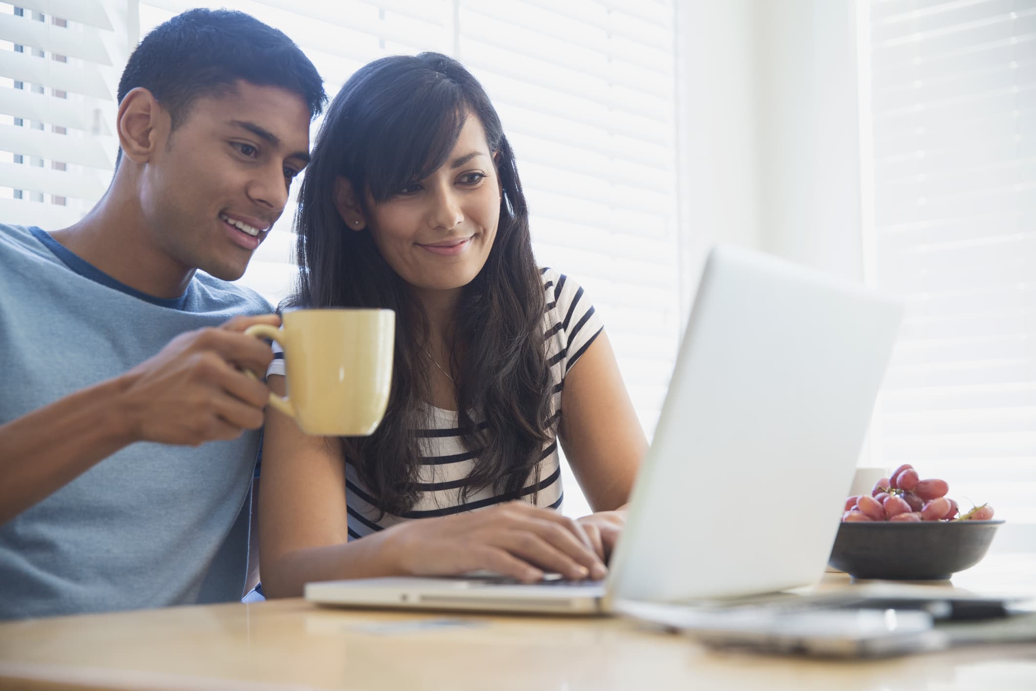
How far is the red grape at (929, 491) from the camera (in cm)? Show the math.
Edge pixels: (914, 492), (948, 484)
Physical size ≈ 4.0 cm
Size in pixels = √((948 - 914)² + (492 - 484)²) = 35 px
Focal length ≈ 970 px
Distance = focal length × physical size / size in pixels = 970 × 4.0 / 35 = 110.9 cm
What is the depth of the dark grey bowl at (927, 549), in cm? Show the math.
Edge pixels: (830, 553), (988, 550)
Physical size ≈ 17.1 cm
Size in pixels = √((988 - 830)² + (553 - 550)²) = 158 px
Distance = focal length × physical size / size in pixels = 970 × 17.1 / 158 = 105.0 cm
